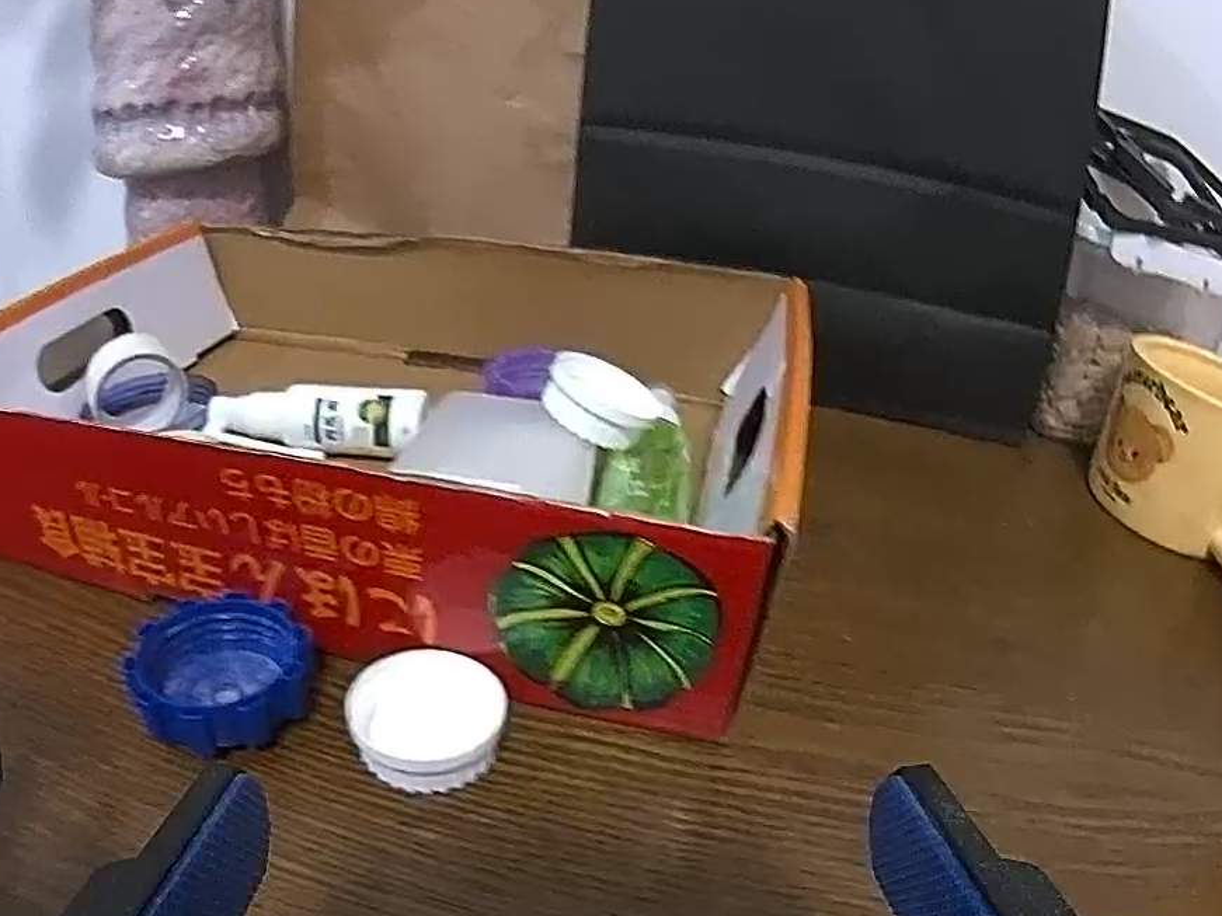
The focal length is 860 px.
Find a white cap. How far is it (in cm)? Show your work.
Pixel: (427, 718)
Opposite edges: (345, 721), (507, 721)
Apparent size = 507 - 345 = 162 px
Real size ≈ 4.1 cm
Distance = focal length · real size / apparent size = 860 · 4.1 / 162 = 21.8 cm
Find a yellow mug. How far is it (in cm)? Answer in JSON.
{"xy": [1196, 459], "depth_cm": 30.4}
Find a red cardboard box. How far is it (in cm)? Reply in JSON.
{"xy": [333, 550], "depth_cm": 22.2}
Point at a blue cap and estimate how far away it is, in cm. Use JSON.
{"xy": [220, 655], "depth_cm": 23.1}
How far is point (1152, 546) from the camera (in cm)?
32.9
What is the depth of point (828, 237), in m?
0.385
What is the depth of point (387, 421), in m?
0.330
